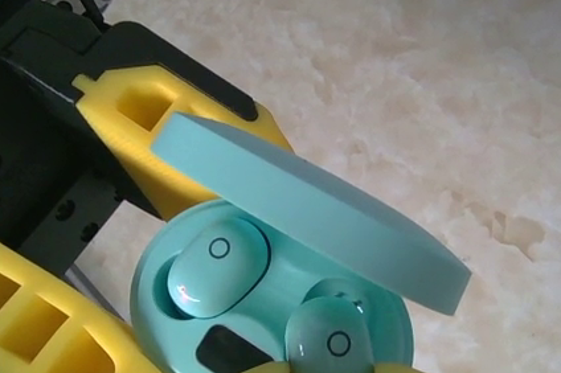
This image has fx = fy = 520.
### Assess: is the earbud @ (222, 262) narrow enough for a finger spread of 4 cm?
Yes

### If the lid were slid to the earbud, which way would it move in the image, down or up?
Down

